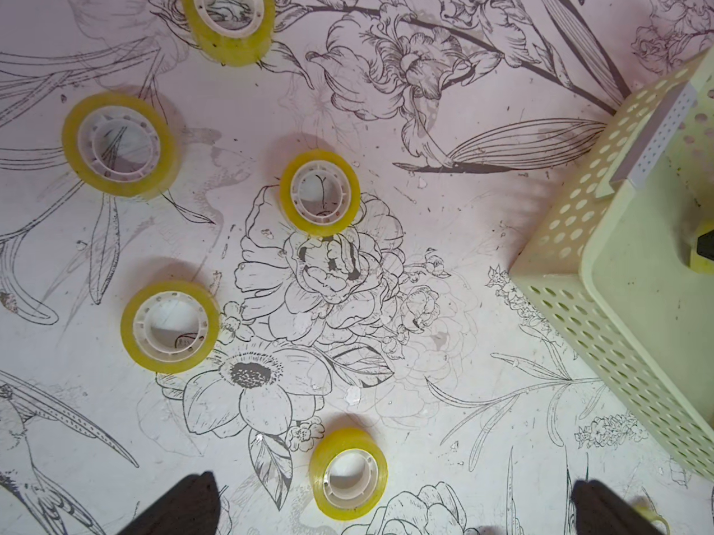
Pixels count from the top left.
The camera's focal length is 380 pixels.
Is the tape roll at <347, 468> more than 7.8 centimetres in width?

no

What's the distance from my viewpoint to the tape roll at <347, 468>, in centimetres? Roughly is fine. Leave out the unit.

25

